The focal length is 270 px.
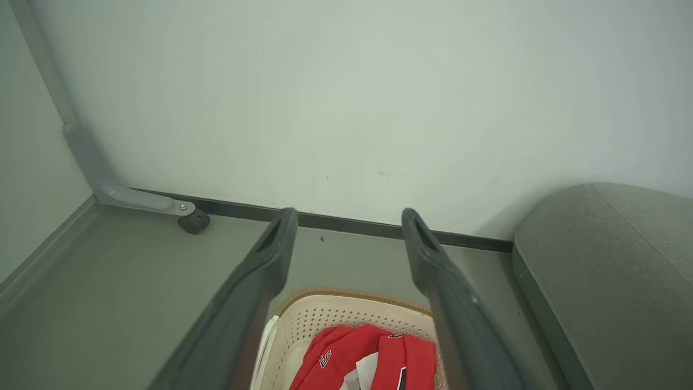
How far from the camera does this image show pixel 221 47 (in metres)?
0.423

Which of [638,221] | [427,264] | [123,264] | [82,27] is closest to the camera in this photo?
[427,264]

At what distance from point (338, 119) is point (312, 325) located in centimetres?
39.1

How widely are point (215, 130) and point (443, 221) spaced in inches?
23.27

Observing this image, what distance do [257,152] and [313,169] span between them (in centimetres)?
12.4

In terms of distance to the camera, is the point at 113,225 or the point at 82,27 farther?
the point at 113,225

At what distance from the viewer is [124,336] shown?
43.4 centimetres

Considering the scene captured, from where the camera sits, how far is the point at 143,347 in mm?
432

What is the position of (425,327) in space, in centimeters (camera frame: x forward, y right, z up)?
(45.2, 13.5, -21.2)

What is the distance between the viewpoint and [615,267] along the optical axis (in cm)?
44.0

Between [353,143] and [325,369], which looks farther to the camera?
[353,143]

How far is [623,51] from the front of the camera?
42.3cm

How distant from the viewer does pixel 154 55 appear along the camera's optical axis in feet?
1.397

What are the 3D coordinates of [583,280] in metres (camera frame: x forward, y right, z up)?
(0.486, 0.453, -0.144)

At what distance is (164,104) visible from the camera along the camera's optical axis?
0.482m

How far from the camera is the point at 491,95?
48.1 centimetres

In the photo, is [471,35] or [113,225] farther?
[113,225]

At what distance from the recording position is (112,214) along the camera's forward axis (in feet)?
1.966

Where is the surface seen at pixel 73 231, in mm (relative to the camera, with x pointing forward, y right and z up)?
(508, -568, -51)

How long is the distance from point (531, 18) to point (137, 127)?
740 mm

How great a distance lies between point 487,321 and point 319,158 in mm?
534

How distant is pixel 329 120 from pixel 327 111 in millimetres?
19

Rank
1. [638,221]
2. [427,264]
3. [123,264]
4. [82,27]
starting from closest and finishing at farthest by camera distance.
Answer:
[427,264] < [82,27] < [638,221] < [123,264]
